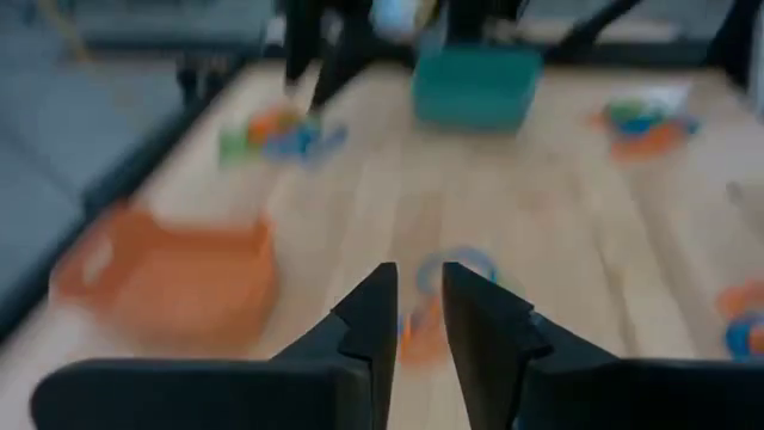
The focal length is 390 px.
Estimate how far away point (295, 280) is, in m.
0.342
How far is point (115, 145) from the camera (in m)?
2.081
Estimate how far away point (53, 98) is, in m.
2.503
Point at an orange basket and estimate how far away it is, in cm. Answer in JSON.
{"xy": [176, 282], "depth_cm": 34.3}
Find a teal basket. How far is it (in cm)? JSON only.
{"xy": [475, 103], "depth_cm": 45.3}
